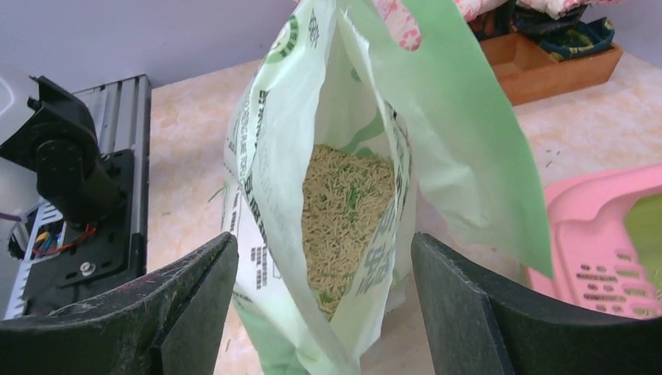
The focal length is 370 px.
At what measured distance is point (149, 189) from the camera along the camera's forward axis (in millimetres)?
465

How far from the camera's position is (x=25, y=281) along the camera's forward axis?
15.31 inches

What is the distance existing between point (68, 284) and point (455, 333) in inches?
16.14

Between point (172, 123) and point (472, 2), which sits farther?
point (172, 123)

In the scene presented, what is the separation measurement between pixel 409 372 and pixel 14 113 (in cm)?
39.5

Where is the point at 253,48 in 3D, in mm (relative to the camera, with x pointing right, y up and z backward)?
(-143, 257, -685)

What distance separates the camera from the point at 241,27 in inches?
25.70

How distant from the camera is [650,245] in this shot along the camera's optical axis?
0.325m

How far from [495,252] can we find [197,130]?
0.422 m

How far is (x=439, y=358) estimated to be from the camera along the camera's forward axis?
11.4 centimetres

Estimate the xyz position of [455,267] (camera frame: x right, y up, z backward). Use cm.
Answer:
(3.5, -2.3, -10.3)

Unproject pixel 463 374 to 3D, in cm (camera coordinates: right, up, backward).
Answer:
(3.4, -4.8, -9.3)

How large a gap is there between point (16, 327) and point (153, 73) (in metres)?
0.710

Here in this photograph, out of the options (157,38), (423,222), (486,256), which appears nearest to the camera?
(486,256)

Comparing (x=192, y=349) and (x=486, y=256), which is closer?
(x=192, y=349)

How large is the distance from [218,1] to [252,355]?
55.5cm

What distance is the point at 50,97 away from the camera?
0.355 meters

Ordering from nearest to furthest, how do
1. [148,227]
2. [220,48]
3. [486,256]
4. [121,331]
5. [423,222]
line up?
[121,331] → [486,256] → [423,222] → [148,227] → [220,48]

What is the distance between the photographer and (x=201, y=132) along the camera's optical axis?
1.735ft

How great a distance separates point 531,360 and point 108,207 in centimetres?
46.0

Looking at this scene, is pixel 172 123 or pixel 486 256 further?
pixel 172 123

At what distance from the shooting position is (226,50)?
672 mm

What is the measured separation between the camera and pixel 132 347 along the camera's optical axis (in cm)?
7.1
